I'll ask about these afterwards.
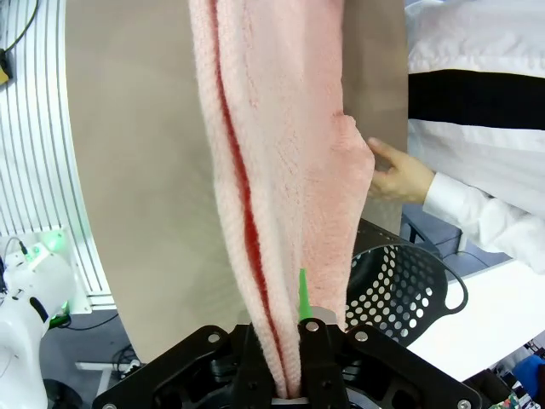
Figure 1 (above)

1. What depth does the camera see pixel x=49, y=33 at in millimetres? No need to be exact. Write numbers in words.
four hundred fifty-one millimetres
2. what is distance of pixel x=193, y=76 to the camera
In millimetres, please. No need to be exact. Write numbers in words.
four hundred thirty-six millimetres
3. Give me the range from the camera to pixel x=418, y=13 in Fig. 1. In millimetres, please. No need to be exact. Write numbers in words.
four hundred thirty-one millimetres
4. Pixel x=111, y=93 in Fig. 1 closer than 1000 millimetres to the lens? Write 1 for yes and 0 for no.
1
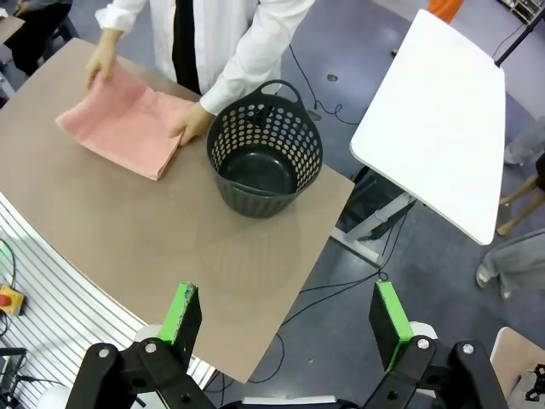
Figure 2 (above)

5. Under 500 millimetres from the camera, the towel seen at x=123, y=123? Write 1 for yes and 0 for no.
0
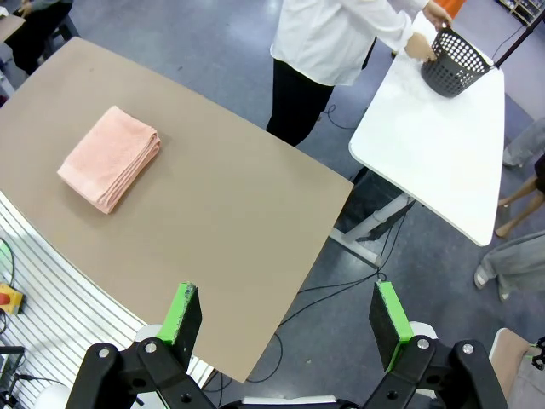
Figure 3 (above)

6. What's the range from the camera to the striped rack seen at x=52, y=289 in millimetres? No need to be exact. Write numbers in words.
seven hundred thirty-eight millimetres
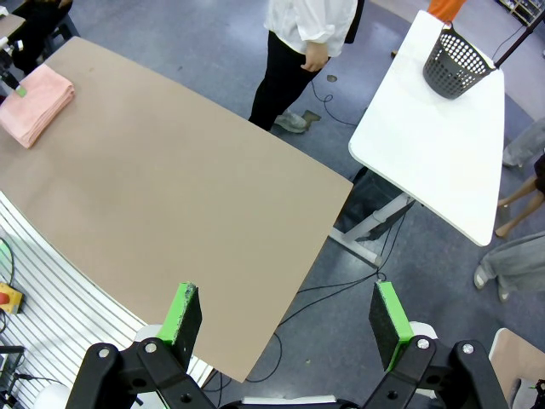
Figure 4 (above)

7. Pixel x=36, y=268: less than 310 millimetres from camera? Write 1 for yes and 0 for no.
0
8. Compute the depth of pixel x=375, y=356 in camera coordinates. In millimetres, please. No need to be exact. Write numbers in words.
one thousand five hundred forty-seven millimetres
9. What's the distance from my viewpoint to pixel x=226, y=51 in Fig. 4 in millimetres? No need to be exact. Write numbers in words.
two thousand seventy-two millimetres
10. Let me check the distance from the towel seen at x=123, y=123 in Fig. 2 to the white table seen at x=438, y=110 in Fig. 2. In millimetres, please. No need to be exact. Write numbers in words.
one thousand eighty-nine millimetres
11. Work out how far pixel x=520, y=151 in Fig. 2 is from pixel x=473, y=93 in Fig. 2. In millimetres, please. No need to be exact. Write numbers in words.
one thousand four hundred forty-eight millimetres
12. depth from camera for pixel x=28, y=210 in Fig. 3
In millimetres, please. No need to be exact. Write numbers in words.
six hundred seventy-three millimetres
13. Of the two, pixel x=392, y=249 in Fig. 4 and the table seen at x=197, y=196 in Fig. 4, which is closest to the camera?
the table seen at x=197, y=196 in Fig. 4
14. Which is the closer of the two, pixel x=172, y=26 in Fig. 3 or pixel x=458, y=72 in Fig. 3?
pixel x=458, y=72 in Fig. 3
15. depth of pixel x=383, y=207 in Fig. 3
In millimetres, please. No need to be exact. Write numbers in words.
one thousand two hundred thirty-nine millimetres
